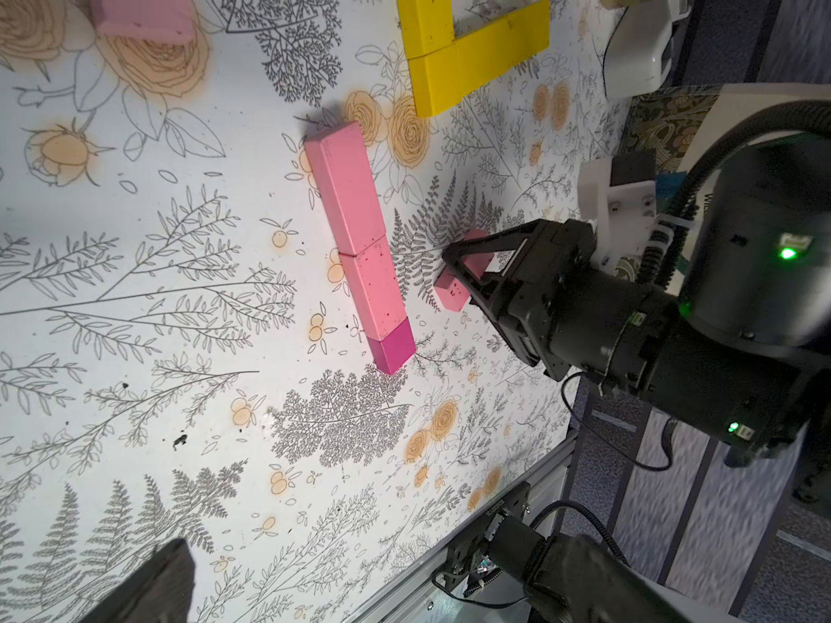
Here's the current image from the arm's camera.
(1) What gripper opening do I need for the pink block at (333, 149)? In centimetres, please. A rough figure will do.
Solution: Just about 3 centimetres.
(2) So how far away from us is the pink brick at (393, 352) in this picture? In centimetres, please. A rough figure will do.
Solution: About 27 centimetres from the camera.
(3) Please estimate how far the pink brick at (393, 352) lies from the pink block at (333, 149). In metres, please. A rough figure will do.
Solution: 0.13 metres or so.
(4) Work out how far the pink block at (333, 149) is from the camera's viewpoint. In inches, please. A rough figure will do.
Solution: Somewhere near 8 inches.
